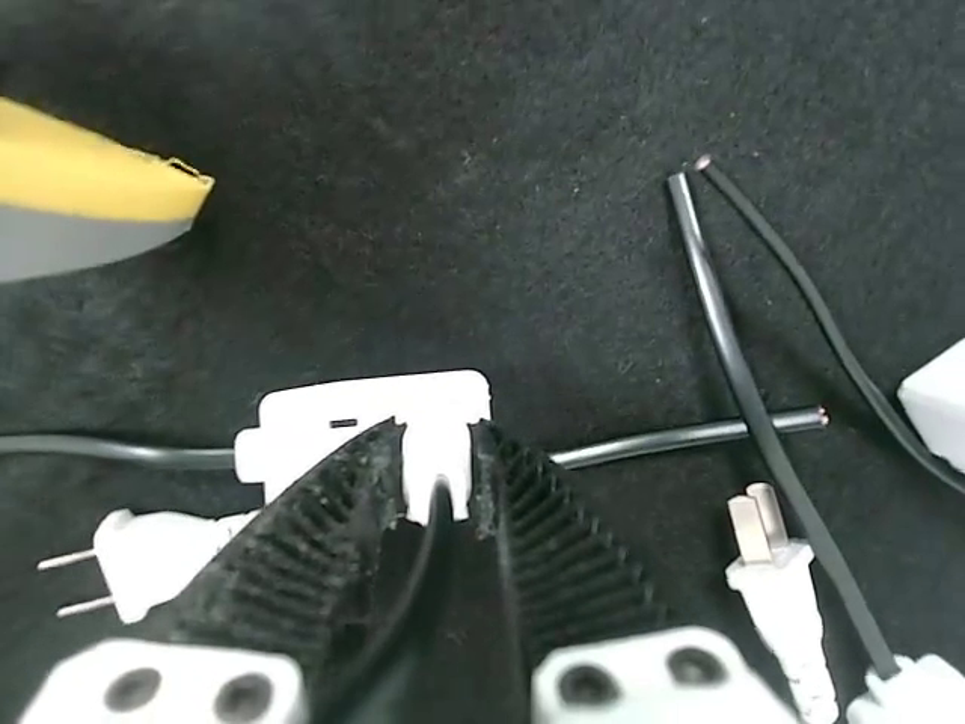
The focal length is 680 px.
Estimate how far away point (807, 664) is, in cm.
15.4
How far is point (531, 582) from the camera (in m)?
0.092
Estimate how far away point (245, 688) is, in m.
0.074
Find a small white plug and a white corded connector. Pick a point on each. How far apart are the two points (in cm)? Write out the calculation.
Small white plug: pixel (148, 554), depth ≈ 15.6 cm
White corded connector: pixel (769, 573), depth ≈ 15.1 cm
Offset across the image ≈ 13.9 cm
Depth offset = 15.6 - 15.1 = 0.5 cm
Straight-line distance = √(offset across the image² + depth offset²) = √(13.9² + 0.5²) = 13.9 cm
